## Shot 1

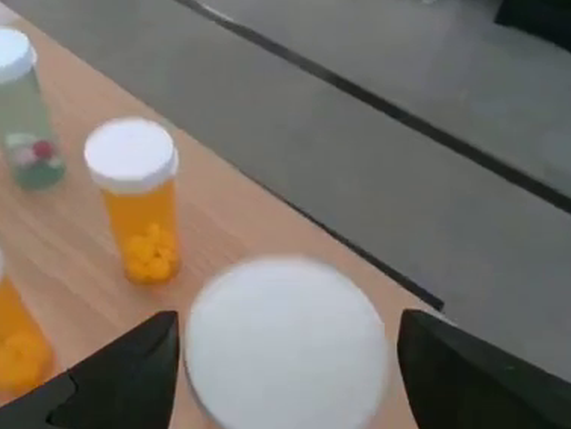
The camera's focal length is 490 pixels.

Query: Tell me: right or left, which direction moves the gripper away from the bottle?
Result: right
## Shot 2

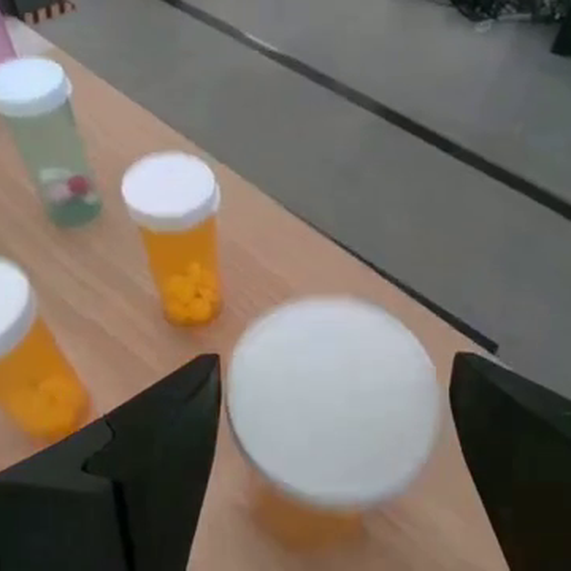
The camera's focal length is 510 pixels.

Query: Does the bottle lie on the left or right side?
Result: left
